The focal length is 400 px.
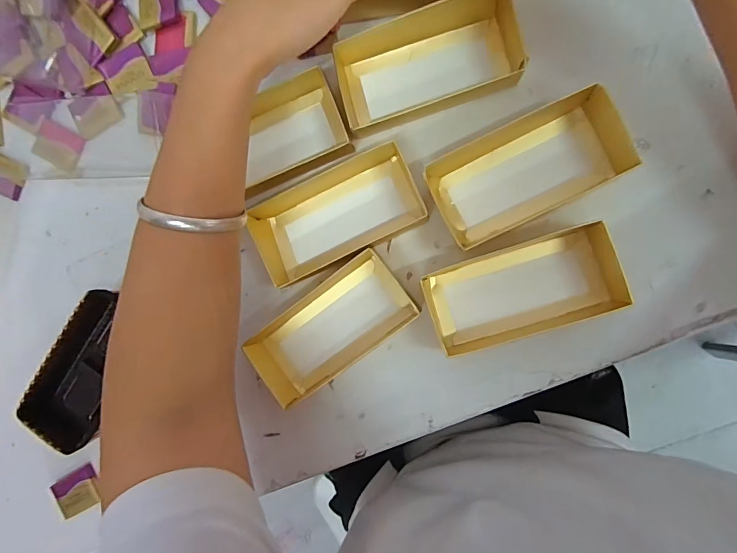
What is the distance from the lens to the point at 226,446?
22.9 cm

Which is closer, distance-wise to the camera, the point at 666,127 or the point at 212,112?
the point at 212,112

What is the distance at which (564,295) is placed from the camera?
10.64 inches

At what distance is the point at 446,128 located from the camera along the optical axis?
0.287m

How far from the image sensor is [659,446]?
919 millimetres

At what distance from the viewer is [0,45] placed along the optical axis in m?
0.313

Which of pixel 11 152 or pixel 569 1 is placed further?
pixel 11 152

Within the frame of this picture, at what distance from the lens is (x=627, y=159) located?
240 mm

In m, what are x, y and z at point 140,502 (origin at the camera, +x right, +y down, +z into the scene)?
(-0.106, 0.104, 0.185)

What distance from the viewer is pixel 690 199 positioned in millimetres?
260

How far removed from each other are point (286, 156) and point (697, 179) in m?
0.276

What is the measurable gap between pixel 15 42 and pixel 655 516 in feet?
1.780

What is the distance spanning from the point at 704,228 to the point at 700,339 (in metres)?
0.839

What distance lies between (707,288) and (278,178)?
0.293 meters

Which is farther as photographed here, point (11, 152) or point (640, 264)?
point (11, 152)

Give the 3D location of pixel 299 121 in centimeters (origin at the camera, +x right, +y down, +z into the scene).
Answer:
(-5.1, -11.4, 29.5)

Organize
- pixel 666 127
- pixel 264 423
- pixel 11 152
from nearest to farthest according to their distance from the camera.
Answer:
pixel 666 127
pixel 264 423
pixel 11 152

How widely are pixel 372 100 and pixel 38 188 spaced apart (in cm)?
29.2

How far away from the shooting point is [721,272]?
25.9cm

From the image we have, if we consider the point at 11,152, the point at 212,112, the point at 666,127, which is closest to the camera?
the point at 212,112

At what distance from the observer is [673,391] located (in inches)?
36.13

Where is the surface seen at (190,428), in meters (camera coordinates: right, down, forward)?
(-0.096, 0.082, 0.216)
